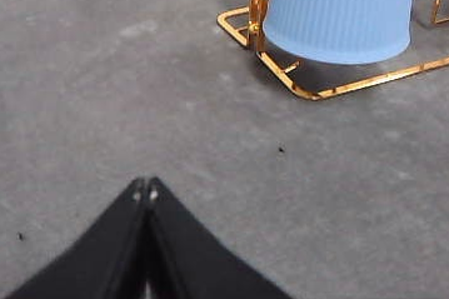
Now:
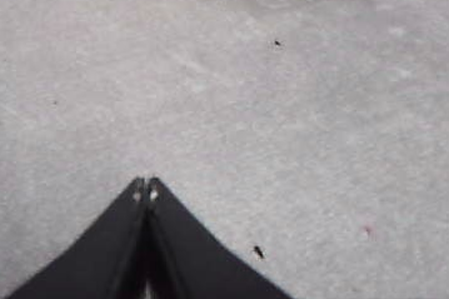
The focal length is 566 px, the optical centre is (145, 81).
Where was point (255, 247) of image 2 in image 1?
out of view
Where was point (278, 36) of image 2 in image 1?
[281, 144]
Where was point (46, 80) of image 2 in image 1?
[69, 194]
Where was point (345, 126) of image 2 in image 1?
[349, 229]
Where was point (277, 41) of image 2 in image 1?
[280, 149]
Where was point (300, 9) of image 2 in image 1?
[301, 117]
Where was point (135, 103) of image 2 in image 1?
hidden
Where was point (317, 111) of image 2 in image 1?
[321, 216]
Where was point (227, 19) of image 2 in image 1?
[233, 129]
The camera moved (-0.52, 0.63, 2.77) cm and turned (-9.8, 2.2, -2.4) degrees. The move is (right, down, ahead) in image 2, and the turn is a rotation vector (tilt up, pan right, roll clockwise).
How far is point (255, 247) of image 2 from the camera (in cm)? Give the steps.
In image 1: out of view, so can't triangulate
Depth by eye ≈ 20.8 cm
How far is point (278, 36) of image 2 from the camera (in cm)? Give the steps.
In image 1: (281, 144)
Lens distortion: small
With the camera's turn undone = (281, 144) rotated by (9.8, -2.2, 2.4) degrees = (257, 52)
Shift in x = 257 - 278 = -21 px
Pixels from centre = 257 - 145 = 112 px
Depth = (focal length * move right - pixels from centre * move ahead) / shift = (566 * (-0.52) - 112 * 2.77) / (-21) = (-294.32 - 310.24) / (-21) = -604.56 / (-21) = 28.8 cm
